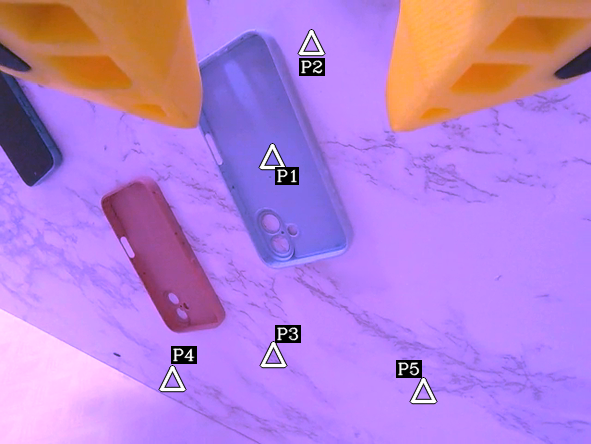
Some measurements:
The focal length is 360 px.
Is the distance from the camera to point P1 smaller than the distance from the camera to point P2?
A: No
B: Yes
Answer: A
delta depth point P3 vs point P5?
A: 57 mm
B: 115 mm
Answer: A
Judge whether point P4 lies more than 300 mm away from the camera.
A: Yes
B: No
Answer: A
